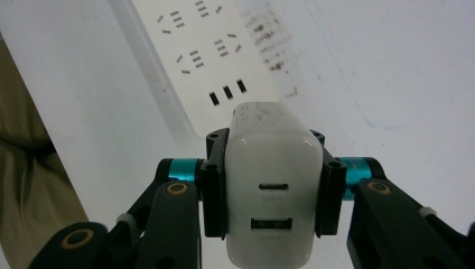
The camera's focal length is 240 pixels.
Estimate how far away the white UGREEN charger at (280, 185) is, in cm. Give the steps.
Real span ≈ 2.9 cm
Edge pixels: (226, 185), (318, 185)
Apparent span = 318 - 226 = 92 px
Depth = focal length × real span / apparent span = 240 × 2.9 / 92 = 7.6 cm
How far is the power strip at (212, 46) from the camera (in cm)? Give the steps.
Real span ≈ 8.4 cm
Edge pixels: (166, 70), (246, 30)
Apparent span = √((246 - 166)² + (70 - 30)²) = 89 px
Depth = focal length × real span / apparent span = 240 × 8.4 / 89 = 22.7 cm
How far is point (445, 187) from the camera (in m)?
0.265
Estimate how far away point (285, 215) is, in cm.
8.0
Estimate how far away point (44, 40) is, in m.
0.244
